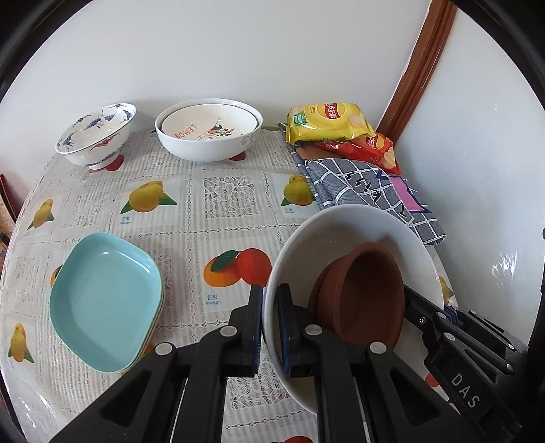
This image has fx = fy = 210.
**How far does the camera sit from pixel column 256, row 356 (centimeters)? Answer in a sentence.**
Along the camera's viewing axis, pixel column 256, row 356 is 7.0 cm out.

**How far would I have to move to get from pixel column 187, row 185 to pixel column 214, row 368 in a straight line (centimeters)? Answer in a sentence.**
The straight-line distance between pixel column 187, row 185 and pixel column 214, row 368 is 29.4 cm.

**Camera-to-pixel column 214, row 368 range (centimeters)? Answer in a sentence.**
Pixel column 214, row 368 is at a depth of 5.7 cm.

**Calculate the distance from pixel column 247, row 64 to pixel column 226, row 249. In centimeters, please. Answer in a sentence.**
A straight line from pixel column 247, row 64 to pixel column 226, row 249 would be 39.5 cm long.

